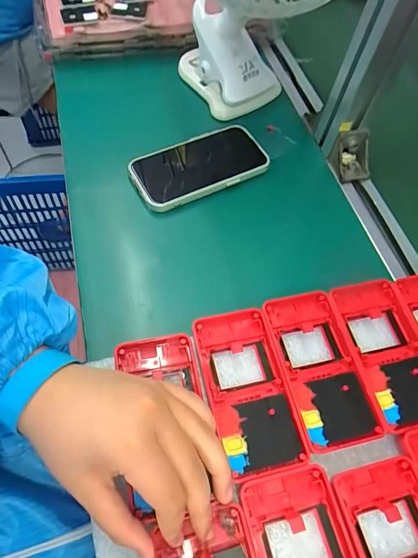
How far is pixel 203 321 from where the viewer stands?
1.000 feet

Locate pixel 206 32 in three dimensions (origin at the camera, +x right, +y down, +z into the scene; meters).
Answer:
(-0.004, -0.319, 0.490)

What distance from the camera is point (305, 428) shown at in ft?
0.897

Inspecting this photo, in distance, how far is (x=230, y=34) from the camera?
1.547ft

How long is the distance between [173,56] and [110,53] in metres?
0.089

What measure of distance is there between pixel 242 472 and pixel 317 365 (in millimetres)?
105

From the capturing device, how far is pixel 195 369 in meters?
0.298

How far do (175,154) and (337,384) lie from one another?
1.357ft

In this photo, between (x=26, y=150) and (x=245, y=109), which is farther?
(x=26, y=150)

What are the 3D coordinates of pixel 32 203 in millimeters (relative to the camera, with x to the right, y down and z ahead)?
(-430, -184, 896)

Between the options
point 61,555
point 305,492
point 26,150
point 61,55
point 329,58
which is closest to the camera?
point 305,492

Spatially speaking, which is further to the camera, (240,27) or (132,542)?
(240,27)

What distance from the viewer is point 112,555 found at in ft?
0.763

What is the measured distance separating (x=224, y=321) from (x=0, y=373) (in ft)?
0.548

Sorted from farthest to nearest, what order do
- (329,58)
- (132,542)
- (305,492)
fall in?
(329,58)
(305,492)
(132,542)

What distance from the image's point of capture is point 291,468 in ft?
0.842

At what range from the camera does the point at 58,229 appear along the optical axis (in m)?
1.075

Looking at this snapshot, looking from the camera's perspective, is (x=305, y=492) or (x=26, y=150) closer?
(x=305, y=492)

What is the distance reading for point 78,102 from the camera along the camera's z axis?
2.021 feet

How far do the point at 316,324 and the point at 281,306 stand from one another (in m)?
0.034

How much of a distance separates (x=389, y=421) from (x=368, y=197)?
0.276 meters

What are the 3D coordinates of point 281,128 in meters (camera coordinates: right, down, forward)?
(0.092, -0.192, 0.483)

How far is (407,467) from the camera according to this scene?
0.263 meters
